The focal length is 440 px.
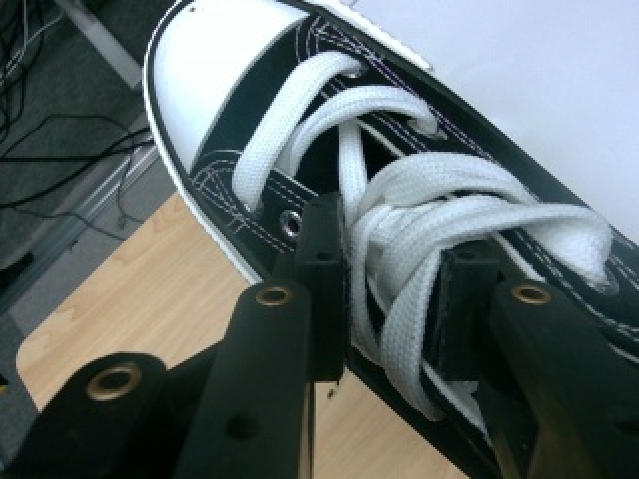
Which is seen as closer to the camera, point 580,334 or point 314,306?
point 580,334

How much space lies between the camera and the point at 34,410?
1.22m

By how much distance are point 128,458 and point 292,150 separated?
98 millimetres

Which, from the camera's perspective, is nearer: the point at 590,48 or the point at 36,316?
the point at 590,48

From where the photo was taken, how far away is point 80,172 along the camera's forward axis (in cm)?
147.1

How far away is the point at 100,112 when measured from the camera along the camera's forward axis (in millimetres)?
1522

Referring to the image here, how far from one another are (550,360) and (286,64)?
0.12 metres

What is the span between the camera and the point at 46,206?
147.4cm

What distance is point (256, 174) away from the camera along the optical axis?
13.2 cm

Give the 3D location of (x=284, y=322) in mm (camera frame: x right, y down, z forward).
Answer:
(-6, 14, 72)

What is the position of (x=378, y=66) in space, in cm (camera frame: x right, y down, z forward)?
(1.9, -5.4, 13.5)

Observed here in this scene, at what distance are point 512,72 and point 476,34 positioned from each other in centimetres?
5.5

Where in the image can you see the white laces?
(442, 214)

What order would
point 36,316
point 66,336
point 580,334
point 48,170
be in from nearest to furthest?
point 580,334 → point 66,336 → point 36,316 → point 48,170

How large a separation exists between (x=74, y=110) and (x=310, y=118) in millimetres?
1709

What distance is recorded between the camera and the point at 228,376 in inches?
2.40

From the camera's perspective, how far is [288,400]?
2.22 inches

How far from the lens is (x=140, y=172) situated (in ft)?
4.61
